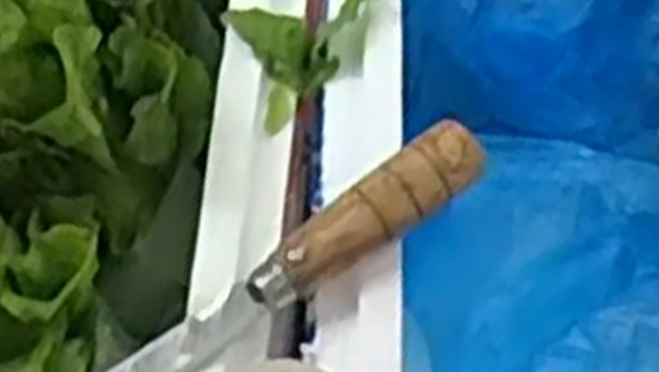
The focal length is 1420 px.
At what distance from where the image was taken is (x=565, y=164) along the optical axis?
707 mm

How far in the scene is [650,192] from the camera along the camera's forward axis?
72.0 cm

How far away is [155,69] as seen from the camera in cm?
55.1

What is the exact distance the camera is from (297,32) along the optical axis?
57.5 centimetres

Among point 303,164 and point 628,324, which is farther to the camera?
point 628,324

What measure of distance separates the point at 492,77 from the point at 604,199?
8.6cm

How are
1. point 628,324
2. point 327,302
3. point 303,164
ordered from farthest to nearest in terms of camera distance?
point 628,324 → point 303,164 → point 327,302

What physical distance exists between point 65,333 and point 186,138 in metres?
0.12

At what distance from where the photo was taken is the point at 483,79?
0.73m

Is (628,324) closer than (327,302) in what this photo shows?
No

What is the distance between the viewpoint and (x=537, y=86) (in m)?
0.73

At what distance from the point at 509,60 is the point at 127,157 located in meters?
0.25

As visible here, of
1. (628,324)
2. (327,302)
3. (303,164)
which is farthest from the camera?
(628,324)

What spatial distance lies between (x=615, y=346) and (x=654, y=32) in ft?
0.69

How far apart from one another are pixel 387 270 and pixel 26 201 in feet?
0.45

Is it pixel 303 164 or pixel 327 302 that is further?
pixel 303 164

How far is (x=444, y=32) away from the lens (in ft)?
2.37

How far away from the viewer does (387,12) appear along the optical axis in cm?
58.2

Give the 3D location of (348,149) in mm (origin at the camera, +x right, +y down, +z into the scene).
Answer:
(7, -14, 554)

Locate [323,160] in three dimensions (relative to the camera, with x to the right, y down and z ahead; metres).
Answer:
(-0.002, -0.010, 0.556)

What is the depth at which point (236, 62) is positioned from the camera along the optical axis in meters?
0.57

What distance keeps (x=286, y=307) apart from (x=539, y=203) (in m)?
0.23

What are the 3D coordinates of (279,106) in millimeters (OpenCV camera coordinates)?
(-20, -32, 567)
